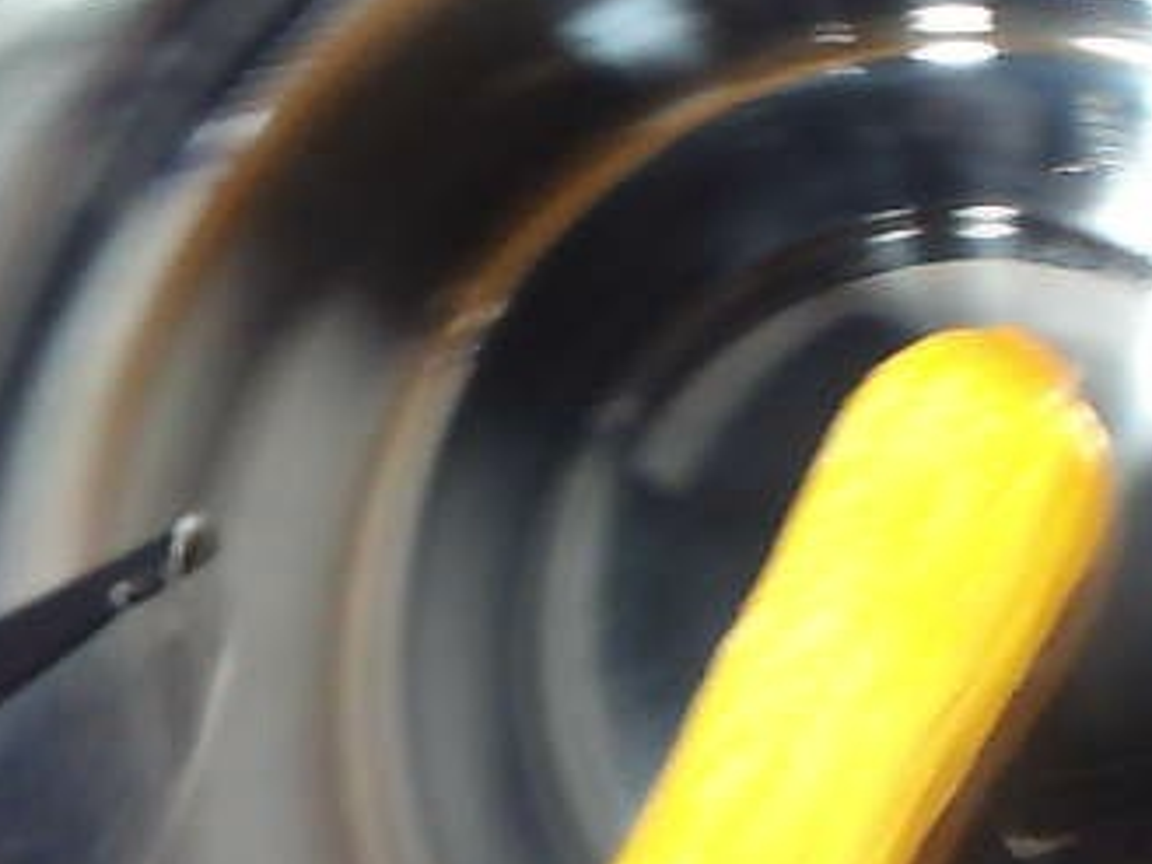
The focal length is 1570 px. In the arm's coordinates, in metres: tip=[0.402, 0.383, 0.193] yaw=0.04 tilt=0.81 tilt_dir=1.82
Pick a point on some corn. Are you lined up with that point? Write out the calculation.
Corn: at (831, 725)
Going straight down, the gripper lands at: (904, 701)
Error right in the picture ≈ -0.009 m
Error up in the picture ≈ -0.004 m
Picture right, in the arm's axes = (cos(yaw), sin(yaw)) = (cos(0.04), sin(0.04)) = (0.999, 0.040)
Picture up, in the arm's axes = (-sin(yaw), cos(yaw)) = (-0.040, 0.999)
Move = error right * picture right + error up * picture up = -0.009 * (0.999, 0.040) + (-0.004) * (-0.040, 0.999) = (-0.009, -0.004) m
Target = tip + move = (0.402, 0.383) + (-0.009, -0.004) = (0.393, 0.379) m
Length of the move = sqrt((-0.009)^2 + (-0.004)^2) = 0.010 m
Lined up (within 0.02 m)? 0.010 < 0.02, so yes
